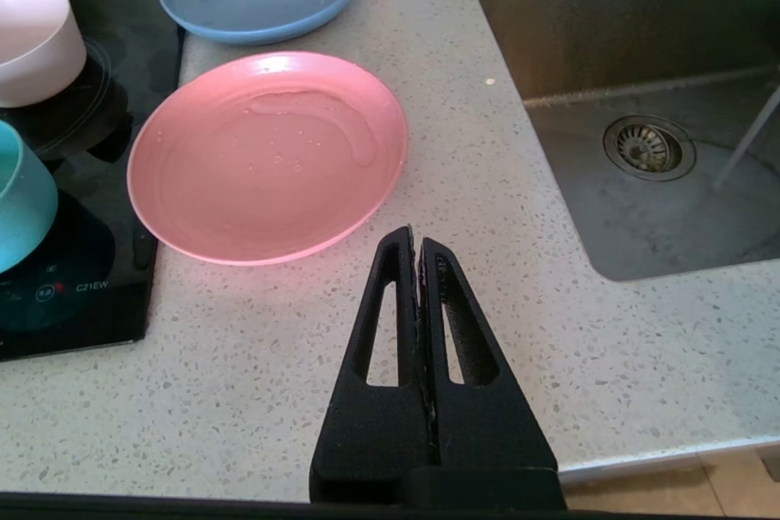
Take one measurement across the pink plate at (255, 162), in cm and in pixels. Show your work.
True span ≈ 19.8 cm
Endpoints: (131, 199), (404, 118)
Span in pixels = sqrt((404 - 131)^2 + (199 - 118)^2) = 285 px
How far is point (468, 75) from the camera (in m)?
0.388
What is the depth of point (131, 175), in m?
0.327
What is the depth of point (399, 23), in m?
0.429
